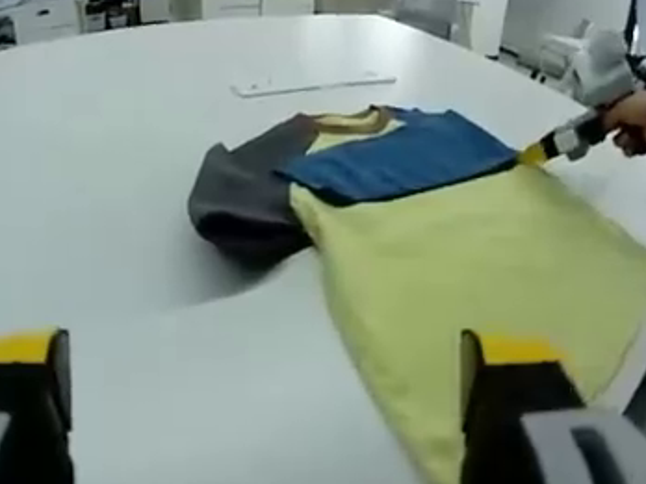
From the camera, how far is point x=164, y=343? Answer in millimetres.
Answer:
228 millimetres
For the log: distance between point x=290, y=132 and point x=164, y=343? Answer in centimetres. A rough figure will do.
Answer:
30 centimetres
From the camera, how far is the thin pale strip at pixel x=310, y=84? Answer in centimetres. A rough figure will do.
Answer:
59 centimetres
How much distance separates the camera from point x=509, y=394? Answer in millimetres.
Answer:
83 millimetres
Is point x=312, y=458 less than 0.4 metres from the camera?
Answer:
yes
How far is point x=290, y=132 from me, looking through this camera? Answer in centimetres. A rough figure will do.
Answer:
45 centimetres
